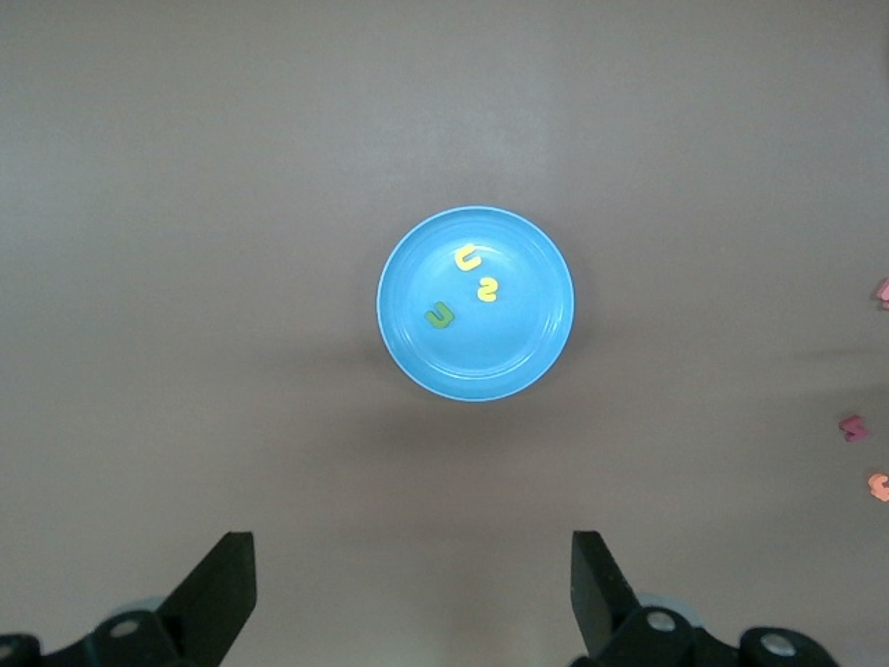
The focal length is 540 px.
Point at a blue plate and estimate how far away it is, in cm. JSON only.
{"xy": [477, 295], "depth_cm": 55.4}
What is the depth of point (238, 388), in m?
0.582
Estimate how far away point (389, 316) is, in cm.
54.6
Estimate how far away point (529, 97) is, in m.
0.522
